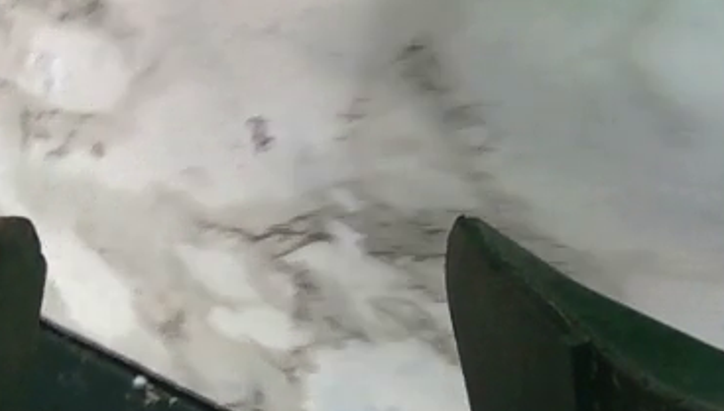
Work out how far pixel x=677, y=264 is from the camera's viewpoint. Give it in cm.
around 18.6 centimeters
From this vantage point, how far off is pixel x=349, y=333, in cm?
around 22.8 centimeters
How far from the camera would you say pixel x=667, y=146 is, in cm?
around 17.6 centimeters
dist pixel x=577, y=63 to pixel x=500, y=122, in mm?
around 21 millimeters
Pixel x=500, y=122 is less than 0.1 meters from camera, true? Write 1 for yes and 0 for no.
0
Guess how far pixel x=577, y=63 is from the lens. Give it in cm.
around 17.5 centimeters
